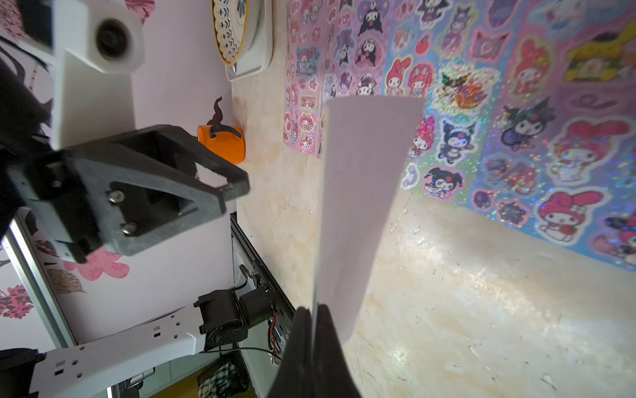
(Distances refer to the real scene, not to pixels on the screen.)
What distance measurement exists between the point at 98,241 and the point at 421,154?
23.6 cm

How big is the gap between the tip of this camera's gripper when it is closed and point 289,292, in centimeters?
36.2

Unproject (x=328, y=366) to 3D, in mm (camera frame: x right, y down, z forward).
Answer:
(5, 47, 64)

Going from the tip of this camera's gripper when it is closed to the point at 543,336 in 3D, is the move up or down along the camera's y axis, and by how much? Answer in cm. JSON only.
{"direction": "down", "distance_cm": 3.0}

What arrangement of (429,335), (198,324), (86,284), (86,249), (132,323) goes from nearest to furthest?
1. (86,249)
2. (429,335)
3. (198,324)
4. (86,284)
5. (132,323)

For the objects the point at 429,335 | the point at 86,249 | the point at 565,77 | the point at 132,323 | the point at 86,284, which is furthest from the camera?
the point at 132,323

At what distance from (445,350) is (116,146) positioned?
0.915ft

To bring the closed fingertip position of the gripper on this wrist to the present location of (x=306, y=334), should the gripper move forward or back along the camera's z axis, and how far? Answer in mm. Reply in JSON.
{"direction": "back", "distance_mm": 18}

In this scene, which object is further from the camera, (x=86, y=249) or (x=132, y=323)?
(x=132, y=323)

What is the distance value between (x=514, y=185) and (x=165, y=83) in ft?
2.10

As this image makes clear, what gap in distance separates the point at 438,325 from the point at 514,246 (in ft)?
0.29

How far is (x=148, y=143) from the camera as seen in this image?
16.5cm

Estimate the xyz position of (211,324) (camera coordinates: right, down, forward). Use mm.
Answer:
(-170, 213, 383)

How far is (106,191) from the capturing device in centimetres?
13.0

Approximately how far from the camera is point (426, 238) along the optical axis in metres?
0.18

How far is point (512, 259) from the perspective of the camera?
14.0 centimetres

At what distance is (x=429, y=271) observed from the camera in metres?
0.19

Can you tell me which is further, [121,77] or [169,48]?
[169,48]

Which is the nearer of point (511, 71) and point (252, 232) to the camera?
point (511, 71)

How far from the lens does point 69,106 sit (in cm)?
13.0

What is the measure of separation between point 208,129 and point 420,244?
1.460 ft

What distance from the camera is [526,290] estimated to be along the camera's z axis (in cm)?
13.6

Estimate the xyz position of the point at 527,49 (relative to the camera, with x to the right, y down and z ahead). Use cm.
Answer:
(11.7, -7.1, 12.0)

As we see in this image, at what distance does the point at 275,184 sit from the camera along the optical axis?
0.41 metres

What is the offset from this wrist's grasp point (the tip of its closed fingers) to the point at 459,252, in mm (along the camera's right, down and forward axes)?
(110, -8, 70)

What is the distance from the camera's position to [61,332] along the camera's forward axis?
543mm

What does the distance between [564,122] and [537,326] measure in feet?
0.36
